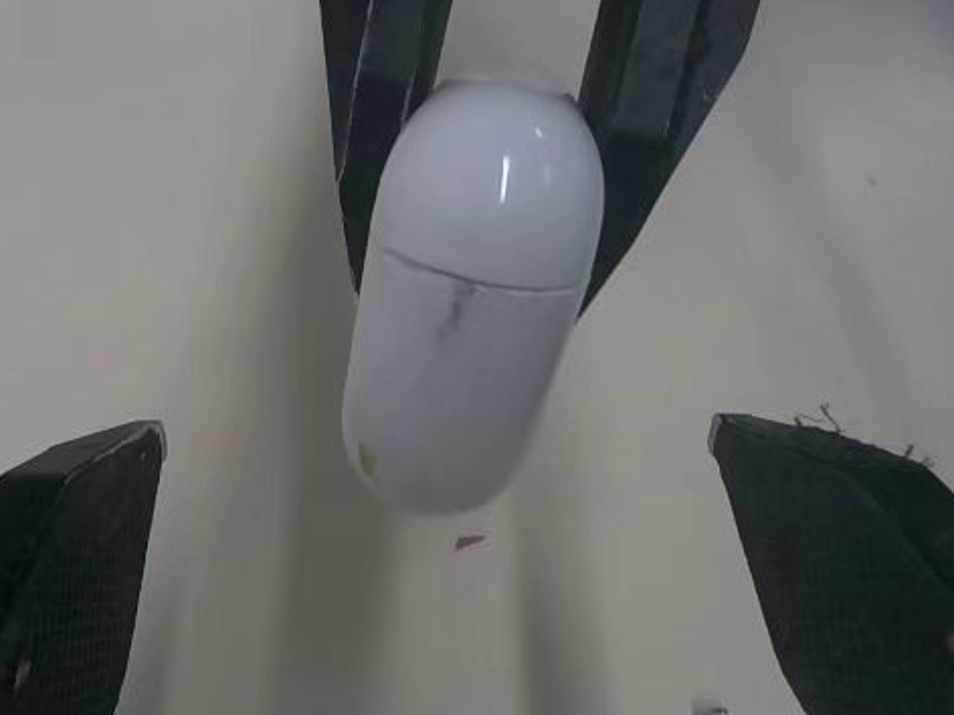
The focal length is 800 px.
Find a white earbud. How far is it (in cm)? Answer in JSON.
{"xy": [490, 198], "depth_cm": 7.5}
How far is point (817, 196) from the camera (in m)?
0.229
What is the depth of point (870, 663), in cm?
7.0
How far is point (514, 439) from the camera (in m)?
0.083
